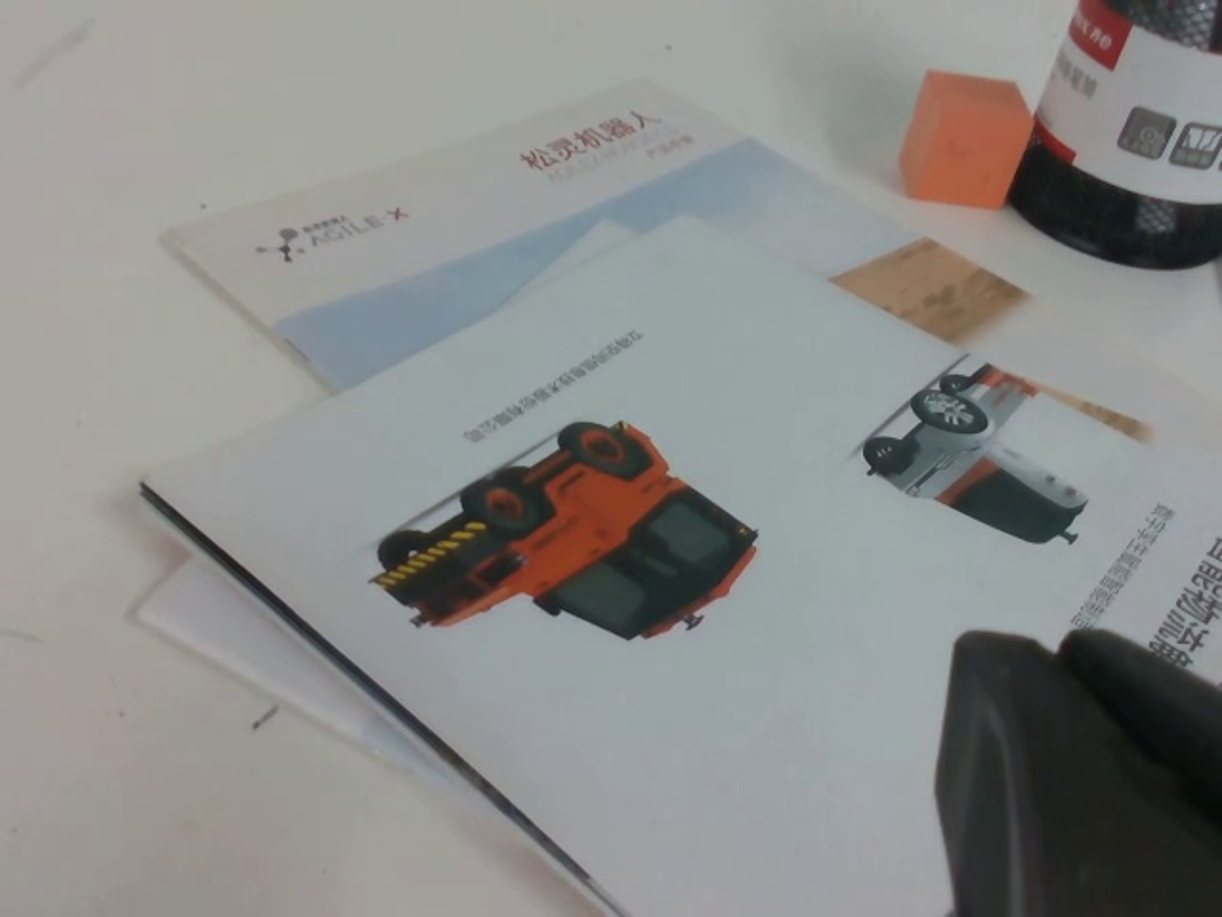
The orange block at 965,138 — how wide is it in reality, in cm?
Just about 4.5 cm.
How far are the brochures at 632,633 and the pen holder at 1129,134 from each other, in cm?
I'd say 25.7 cm.
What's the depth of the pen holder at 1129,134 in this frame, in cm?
The depth is 39.4 cm.
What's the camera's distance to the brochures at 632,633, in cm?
I'd say 27.3 cm.
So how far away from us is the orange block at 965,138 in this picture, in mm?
Its depth is about 428 mm.
